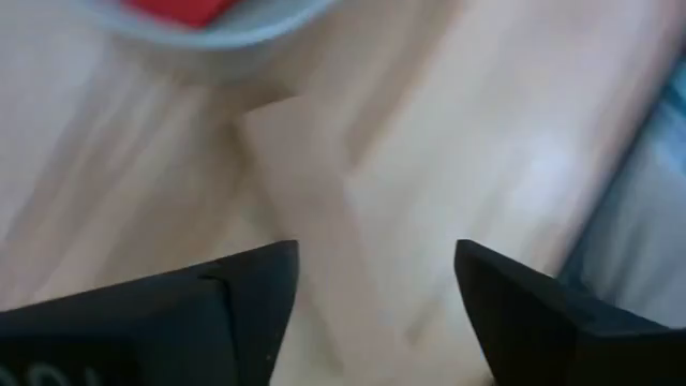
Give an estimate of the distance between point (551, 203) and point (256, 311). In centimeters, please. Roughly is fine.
Around 19 cm
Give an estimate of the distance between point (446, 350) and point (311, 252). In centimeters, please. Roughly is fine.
Around 10 cm
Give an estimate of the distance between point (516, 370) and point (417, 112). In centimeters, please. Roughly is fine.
Around 12 cm
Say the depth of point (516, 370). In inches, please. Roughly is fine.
Around 3 in
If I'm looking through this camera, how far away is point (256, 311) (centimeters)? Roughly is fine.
Around 7 cm
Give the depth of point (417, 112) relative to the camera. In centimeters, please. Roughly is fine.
Around 16 cm
